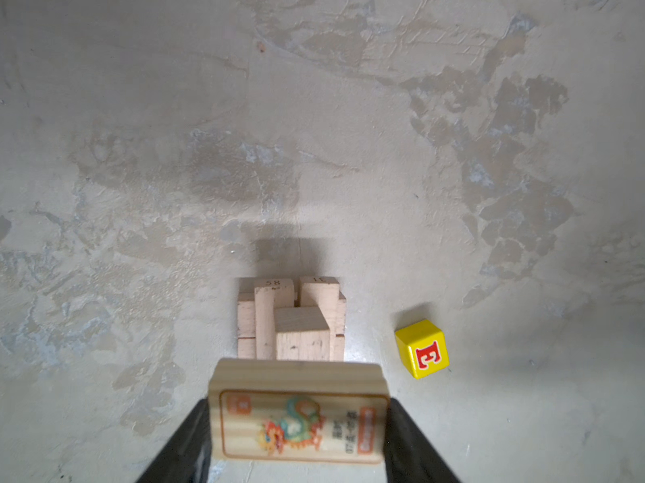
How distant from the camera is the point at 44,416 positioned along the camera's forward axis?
0.17 metres

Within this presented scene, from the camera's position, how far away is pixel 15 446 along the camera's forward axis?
173 millimetres

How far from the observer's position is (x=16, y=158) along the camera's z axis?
0.15m

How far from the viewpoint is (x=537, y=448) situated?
0.28 m

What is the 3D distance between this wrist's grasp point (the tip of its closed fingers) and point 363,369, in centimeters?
2.4

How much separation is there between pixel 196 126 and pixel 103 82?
5.8cm

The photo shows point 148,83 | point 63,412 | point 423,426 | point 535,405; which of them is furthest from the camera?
point 535,405

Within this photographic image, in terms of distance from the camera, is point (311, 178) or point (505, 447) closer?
point (311, 178)

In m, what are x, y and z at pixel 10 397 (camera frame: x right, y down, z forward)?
(-0.211, 0.099, 0.167)

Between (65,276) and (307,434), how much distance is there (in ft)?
0.60

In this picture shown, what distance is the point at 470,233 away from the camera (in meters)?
0.22

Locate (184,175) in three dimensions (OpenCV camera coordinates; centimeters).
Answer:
(-9.1, -4.1, 16.9)

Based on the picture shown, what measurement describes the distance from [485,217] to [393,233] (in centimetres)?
7.6

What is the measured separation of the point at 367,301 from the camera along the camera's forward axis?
0.21 metres

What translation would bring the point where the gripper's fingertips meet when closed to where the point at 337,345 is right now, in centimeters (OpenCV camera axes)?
(1.9, 2.1, 10.1)

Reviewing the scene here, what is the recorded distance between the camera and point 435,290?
0.22 meters

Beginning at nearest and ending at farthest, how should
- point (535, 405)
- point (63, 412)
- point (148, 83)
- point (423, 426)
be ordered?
point (148, 83) < point (63, 412) < point (423, 426) < point (535, 405)

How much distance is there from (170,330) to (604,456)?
416 mm

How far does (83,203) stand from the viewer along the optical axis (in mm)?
159

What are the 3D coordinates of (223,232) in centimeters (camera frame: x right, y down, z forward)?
(-6.9, -0.6, 18.1)

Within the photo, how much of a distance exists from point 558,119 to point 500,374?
19.9cm

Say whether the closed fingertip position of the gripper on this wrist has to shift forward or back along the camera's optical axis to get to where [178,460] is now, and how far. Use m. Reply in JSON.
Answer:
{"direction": "back", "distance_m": 0.034}

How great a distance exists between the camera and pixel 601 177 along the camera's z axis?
0.791 ft

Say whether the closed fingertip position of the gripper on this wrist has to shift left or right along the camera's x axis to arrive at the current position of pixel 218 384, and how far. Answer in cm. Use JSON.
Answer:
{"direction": "left", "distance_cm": 2.4}

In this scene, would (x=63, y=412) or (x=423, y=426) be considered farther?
(x=423, y=426)

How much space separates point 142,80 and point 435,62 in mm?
195

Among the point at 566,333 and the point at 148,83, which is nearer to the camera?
the point at 148,83
